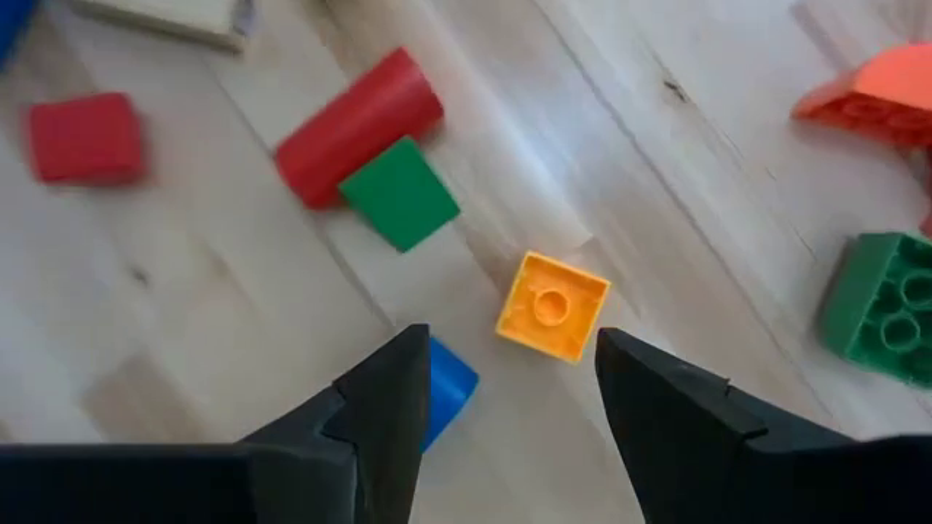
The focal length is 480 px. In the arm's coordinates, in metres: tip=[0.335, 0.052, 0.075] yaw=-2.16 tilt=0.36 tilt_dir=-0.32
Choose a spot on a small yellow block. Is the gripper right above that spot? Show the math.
Small yellow block: at (558, 293)
Where the gripper would land: (523, 314)
Gap right in the picture ≈ 0.013 m
Gap up in the picture ≈ 0.008 m
Picture right, in the arm's axes = (cos(yaw), sin(yaw)) = (cos(-2.16), sin(-2.16)) = (-0.556, -0.831)
Picture up, in the arm's axes = (-sin(yaw), cos(yaw)) = (0.831, -0.556)
Move = gap right × picture right + gap up × picture up = 0.013 × (-0.556, -0.831) + 0.008 × (0.831, -0.556) = (-0.001, -0.015) m
Target = tip + move = (0.335, 0.052) + (-0.001, -0.015) = (0.334, 0.037) m
Distance to move = √((-0.001)² + (-0.015)²) = 0.015 m
Lined up (within 0.02 m)? 0.015 < 0.02, so yes
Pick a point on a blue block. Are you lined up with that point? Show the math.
Blue block: at (455, 379)
Where the gripper would land: (523, 314)
Gap right in the picture ≈ -0.024 m
Gap up in the picture ≈ -0.025 m
Picture right, in the arm's axes = (cos(yaw), sin(yaw)) = (cos(-2.16), sin(-2.16)) = (-0.556, -0.831)
Picture up, in the arm's axes = (-sin(yaw), cos(yaw)) = (0.831, -0.556)
Move = gap right × picture right + gap up × picture up = -0.024 × (-0.556, -0.831) + (-0.025) × (0.831, -0.556) = (-0.007, 0.034) m
Target = tip + move = (0.335, 0.052) + (-0.007, 0.034) = (0.328, 0.086) m
Distance to move = √((-0.007)² + 0.034²) = 0.035 m
Lined up (within 0.02 m)? 0.035 ≥ 0.02, so no
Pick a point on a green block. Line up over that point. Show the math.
Green block: at (396, 191)
Where the gripper would land: (523, 314)
Gap right in the picture ≈ -0.045 m
Gap up in the picture ≈ 0.044 m
Picture right, in the arm's axes = (cos(yaw), sin(yaw)) = (cos(-2.16), sin(-2.16)) = (-0.556, -0.831)
Picture up, in the arm's axes = (-sin(yaw), cos(yaw)) = (0.831, -0.556)
Move = gap right × picture right + gap up × picture up = -0.045 × (-0.556, -0.831) + 0.044 × (0.831, -0.556) = (0.062, 0.013) m
Target = tip + move = (0.335, 0.052) + (0.062, 0.013) = (0.397, 0.065) m
Distance to move = √(0.062² + 0.013²) = 0.063 m
Lined up to begin with (within 0.02 m)? 0.063 ≥ 0.02, so no
